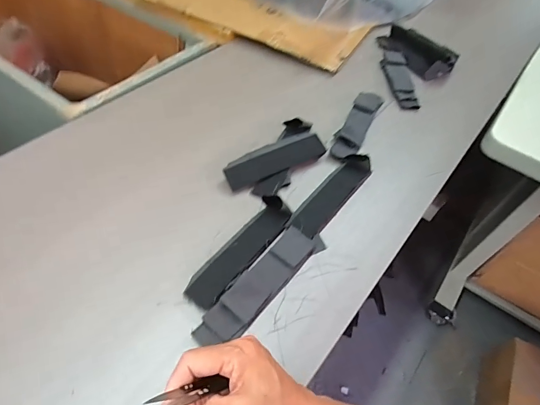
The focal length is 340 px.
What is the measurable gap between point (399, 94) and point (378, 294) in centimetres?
57.6

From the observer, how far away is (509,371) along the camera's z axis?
935 mm

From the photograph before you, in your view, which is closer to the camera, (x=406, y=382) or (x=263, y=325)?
(x=263, y=325)

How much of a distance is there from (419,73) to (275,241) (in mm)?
577

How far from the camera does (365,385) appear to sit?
3.489 feet

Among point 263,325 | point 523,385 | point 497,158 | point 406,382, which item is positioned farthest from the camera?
point 406,382

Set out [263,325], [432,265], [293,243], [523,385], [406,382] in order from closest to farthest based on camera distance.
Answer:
[263,325] < [293,243] < [523,385] < [406,382] < [432,265]

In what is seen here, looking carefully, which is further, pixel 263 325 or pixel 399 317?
pixel 399 317

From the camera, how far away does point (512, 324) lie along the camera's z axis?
3.807ft

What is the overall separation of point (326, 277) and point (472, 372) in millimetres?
915

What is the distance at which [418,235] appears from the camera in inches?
49.72

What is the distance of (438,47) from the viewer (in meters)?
0.809

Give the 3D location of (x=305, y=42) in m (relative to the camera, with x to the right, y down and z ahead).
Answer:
(0.083, -0.377, 0.806)

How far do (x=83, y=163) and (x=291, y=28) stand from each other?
56.3 cm

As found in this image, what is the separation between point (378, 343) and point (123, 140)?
0.979 metres

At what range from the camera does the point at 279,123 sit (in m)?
0.642

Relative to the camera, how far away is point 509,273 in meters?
1.114

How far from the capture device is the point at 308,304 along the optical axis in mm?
455

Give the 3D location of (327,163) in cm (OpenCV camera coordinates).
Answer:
(10.3, -7.0, 61.6)

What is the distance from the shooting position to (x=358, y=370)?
1.084m

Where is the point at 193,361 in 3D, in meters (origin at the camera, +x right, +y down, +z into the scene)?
(-0.058, 0.120, 0.260)

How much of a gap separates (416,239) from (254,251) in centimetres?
95.0

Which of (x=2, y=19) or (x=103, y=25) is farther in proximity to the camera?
(x=2, y=19)
